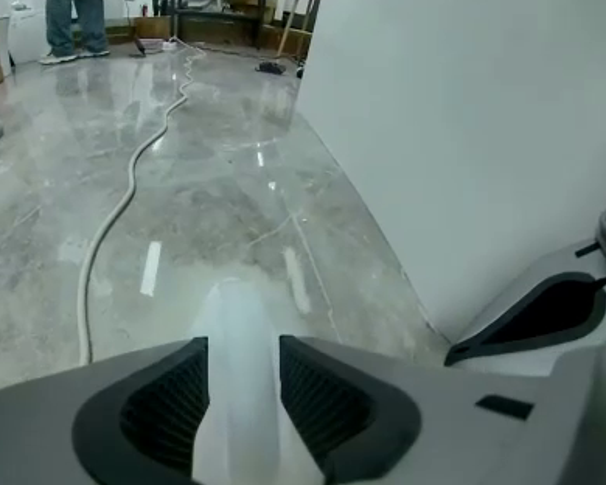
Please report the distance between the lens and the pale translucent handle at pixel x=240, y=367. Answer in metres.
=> 0.167 m.
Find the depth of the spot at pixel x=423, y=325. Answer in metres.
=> 0.255 m.
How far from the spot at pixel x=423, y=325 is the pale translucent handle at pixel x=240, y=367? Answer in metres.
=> 0.201 m.
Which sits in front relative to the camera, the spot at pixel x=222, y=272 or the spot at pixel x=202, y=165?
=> The spot at pixel x=222, y=272.
